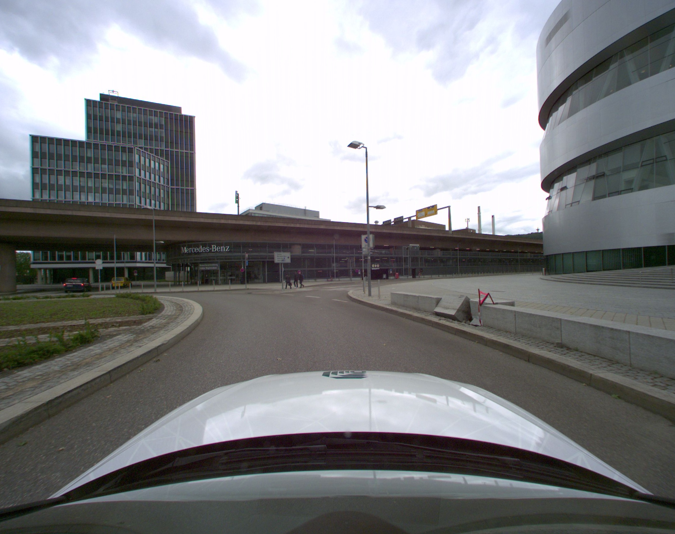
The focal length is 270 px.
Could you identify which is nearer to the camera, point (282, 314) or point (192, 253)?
point (282, 314)

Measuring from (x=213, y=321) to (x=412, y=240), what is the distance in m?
64.7

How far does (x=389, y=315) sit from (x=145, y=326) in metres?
7.26

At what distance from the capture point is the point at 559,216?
47780 millimetres

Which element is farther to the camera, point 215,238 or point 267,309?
point 215,238

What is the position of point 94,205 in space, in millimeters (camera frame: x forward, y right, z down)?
(38016, -33936, -8447)

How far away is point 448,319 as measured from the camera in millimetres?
7509

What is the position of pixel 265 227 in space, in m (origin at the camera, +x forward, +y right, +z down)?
(50.11, -13.45, -7.16)

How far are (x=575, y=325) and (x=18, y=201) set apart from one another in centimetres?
5517

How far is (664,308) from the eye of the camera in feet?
25.6

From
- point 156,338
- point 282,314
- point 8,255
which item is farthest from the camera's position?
point 8,255

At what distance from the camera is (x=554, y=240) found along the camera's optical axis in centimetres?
4959

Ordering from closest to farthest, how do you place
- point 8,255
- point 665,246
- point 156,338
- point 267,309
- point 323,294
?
point 156,338, point 267,309, point 323,294, point 665,246, point 8,255

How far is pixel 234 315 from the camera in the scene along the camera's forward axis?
31.7ft

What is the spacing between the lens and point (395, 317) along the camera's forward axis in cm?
904

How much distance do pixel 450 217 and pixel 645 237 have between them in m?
36.8

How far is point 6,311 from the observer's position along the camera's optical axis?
935cm

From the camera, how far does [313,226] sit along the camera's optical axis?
52.0 metres

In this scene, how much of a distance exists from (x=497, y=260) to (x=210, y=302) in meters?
82.4

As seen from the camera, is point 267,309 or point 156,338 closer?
point 156,338

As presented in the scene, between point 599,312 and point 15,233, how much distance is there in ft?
198

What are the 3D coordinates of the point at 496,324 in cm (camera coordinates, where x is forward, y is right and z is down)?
(622, 373, 132)

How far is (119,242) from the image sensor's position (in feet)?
149
